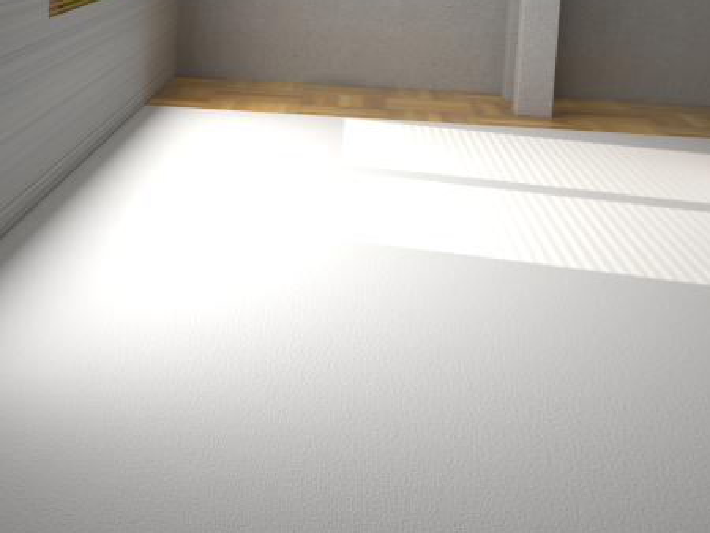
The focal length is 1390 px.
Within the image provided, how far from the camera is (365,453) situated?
9.72 feet

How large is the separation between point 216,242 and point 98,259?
46 centimetres

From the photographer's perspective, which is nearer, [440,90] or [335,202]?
[335,202]

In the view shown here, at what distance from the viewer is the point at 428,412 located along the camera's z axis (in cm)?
322

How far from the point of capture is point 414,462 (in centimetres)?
293

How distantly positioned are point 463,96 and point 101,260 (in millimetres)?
4621

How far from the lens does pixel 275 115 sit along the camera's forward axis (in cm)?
735

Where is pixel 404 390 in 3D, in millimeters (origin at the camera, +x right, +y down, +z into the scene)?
(114, 282, 3347)

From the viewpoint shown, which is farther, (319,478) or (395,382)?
(395,382)

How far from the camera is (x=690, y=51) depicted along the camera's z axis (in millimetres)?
8754

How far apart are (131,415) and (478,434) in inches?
29.4

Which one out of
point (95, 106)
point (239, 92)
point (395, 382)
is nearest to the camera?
point (395, 382)

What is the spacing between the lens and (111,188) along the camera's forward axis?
5.31 meters

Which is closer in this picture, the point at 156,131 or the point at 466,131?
the point at 156,131

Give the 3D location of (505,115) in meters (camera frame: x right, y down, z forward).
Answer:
(0.85, -0.85, 7.86)

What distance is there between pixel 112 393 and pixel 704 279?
215 cm

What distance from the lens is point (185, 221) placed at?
4.86 meters

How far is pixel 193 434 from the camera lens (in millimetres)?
2992

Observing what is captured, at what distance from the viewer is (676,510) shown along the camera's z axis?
2805 millimetres

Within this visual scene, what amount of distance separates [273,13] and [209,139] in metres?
2.40

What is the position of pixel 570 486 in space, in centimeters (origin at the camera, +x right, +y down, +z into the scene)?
(42, 42, 288)

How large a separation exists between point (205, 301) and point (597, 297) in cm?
118

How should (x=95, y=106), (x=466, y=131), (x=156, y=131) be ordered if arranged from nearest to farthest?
(x=95, y=106)
(x=156, y=131)
(x=466, y=131)
